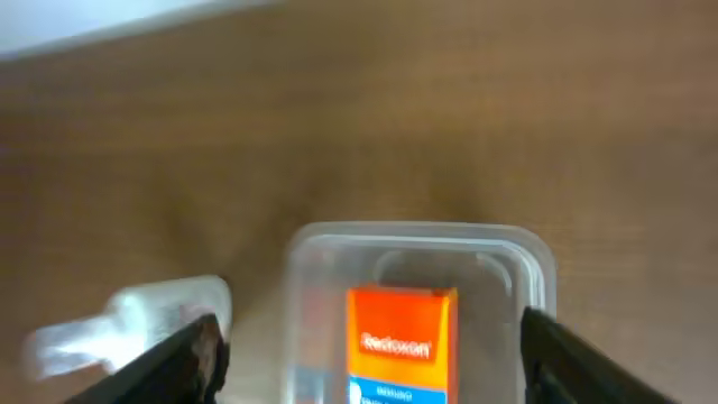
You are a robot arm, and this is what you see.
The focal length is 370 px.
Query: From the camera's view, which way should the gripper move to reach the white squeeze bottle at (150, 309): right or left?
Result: left
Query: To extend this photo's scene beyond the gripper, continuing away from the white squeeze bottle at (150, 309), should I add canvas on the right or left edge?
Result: right
